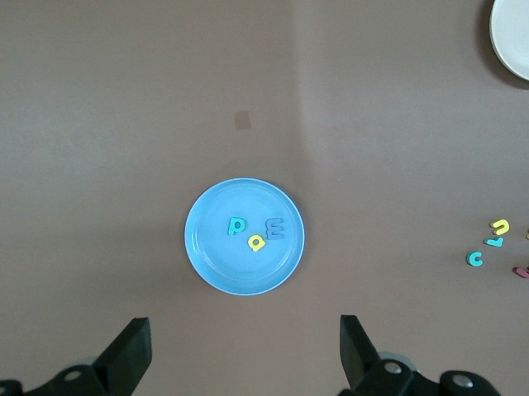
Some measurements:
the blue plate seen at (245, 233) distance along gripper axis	38.1 cm
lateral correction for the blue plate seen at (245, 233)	left
